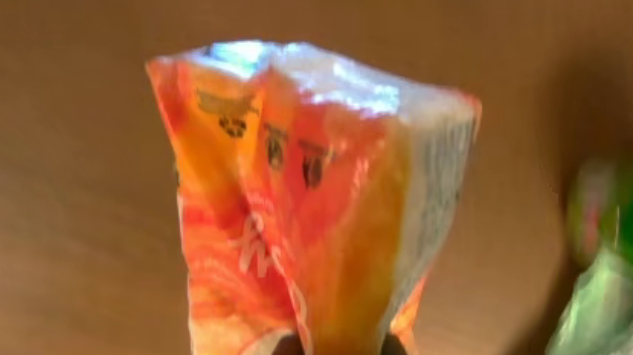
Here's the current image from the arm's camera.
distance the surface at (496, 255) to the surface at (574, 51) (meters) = 0.149
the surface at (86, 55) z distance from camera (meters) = 0.323
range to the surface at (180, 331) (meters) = 0.337
